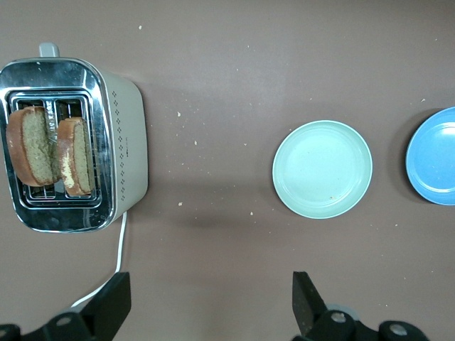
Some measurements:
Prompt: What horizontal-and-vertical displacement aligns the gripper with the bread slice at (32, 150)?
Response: left: 240 mm; up: 75 mm

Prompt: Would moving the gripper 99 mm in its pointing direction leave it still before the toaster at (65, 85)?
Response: yes

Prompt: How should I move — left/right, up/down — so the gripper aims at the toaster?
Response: left: 209 mm; up: 161 mm

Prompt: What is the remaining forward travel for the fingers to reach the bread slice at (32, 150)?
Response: 188 mm

